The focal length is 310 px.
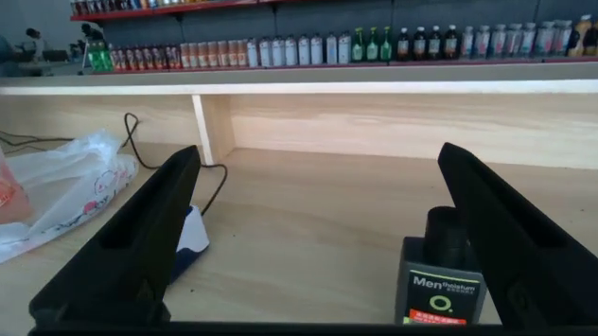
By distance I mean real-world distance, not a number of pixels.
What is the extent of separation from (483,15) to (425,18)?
0.321 metres

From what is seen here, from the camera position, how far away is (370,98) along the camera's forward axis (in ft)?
1.949

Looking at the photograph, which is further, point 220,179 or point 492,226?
point 220,179

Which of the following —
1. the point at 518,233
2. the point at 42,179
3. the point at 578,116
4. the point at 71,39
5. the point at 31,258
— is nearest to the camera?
the point at 518,233

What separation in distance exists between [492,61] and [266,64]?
133.7 cm

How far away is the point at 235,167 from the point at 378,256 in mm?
361

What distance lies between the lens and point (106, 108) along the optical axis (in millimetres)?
793

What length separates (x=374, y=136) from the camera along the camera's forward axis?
62.8 cm

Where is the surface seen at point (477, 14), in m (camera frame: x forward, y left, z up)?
(1.826, -1.044, 0.897)

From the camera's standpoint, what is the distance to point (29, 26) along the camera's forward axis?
152.40 inches

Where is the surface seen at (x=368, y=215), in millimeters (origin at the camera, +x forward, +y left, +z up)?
(471, -105, -72)

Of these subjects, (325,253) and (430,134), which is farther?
(430,134)

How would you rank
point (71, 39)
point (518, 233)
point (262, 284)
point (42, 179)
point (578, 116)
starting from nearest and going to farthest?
point (518, 233) < point (262, 284) < point (578, 116) < point (42, 179) < point (71, 39)

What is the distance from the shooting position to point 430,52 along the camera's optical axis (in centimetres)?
182.3

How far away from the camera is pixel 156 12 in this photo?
218.0cm

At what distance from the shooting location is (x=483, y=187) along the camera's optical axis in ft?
0.314

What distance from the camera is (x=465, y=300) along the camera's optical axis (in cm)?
24.8

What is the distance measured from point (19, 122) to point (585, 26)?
2429 mm

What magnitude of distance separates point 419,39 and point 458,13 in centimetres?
28.4

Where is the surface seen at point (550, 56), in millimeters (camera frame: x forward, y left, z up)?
(1594, -1281, 570)

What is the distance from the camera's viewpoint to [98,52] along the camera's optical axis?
7.361 feet

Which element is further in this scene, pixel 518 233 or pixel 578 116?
pixel 578 116

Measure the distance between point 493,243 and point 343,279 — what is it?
0.972 feet
